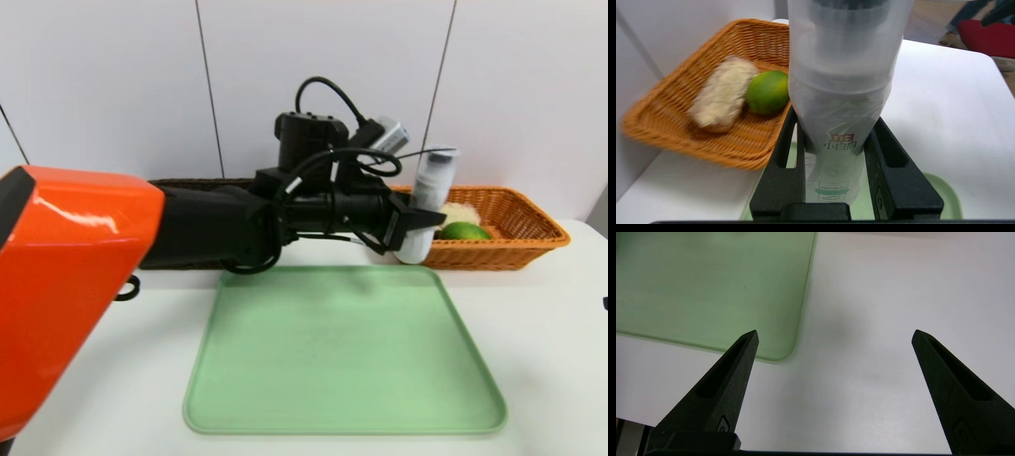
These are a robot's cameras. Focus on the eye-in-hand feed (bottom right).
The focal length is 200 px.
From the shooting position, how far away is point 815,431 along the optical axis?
11.82 inches

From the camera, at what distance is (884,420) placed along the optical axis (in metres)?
0.289

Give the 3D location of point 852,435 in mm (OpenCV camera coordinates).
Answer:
(52, 130, 293)

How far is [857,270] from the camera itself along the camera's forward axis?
0.319m

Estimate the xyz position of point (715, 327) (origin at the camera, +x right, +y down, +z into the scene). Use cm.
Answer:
(-17.1, -3.0, 33.8)

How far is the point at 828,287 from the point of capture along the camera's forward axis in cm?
32.2

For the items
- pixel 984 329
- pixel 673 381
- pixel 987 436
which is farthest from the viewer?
pixel 673 381

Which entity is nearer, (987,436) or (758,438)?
(987,436)

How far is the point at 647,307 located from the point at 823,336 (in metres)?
0.323

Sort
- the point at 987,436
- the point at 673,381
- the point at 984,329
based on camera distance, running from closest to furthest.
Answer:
the point at 987,436, the point at 984,329, the point at 673,381

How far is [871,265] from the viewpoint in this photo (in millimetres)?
317

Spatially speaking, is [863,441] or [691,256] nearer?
[863,441]

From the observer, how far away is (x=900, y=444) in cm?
28.3

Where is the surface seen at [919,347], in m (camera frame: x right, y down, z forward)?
(0.056, 0.001, 0.110)

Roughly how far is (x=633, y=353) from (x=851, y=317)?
387 mm

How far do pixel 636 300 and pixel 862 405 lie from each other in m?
0.435

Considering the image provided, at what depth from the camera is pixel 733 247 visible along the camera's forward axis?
34.9 cm

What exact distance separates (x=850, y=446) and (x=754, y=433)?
14.8cm

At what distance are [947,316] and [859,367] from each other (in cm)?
14.8

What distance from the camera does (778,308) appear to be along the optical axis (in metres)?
0.327

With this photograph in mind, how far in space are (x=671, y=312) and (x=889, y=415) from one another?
1.304ft

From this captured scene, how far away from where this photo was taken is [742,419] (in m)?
0.318

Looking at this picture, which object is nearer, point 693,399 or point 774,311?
point 693,399
